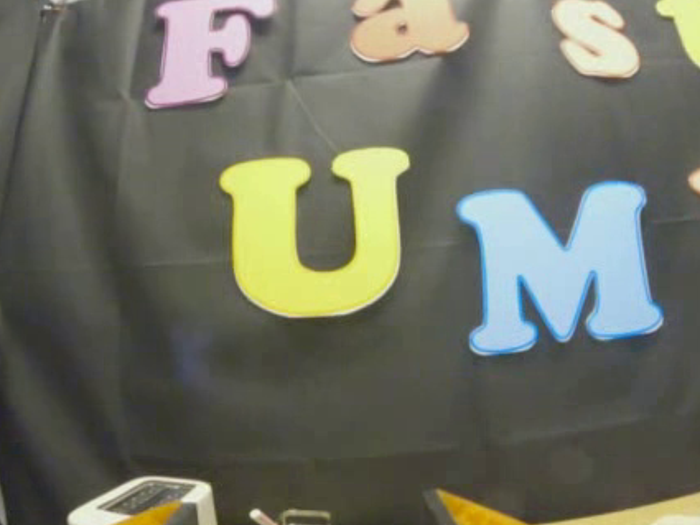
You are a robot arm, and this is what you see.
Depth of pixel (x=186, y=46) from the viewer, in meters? 1.121 m.
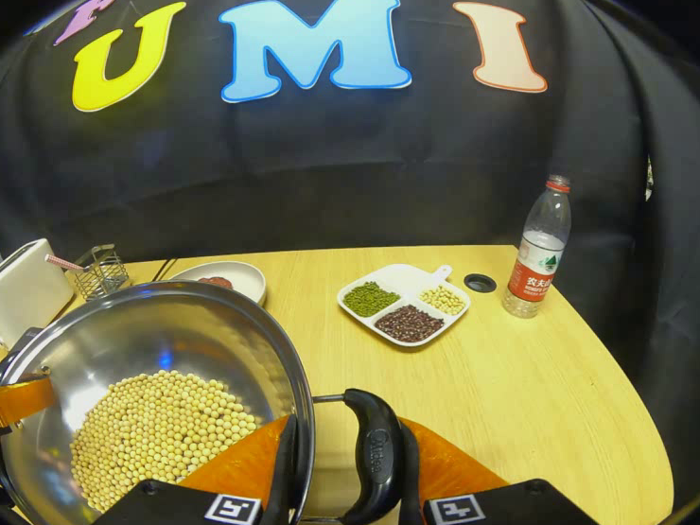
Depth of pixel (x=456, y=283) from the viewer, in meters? 0.495 m.
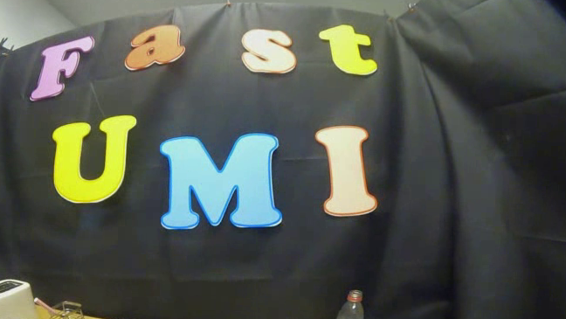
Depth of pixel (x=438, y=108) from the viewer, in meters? 0.864 m.
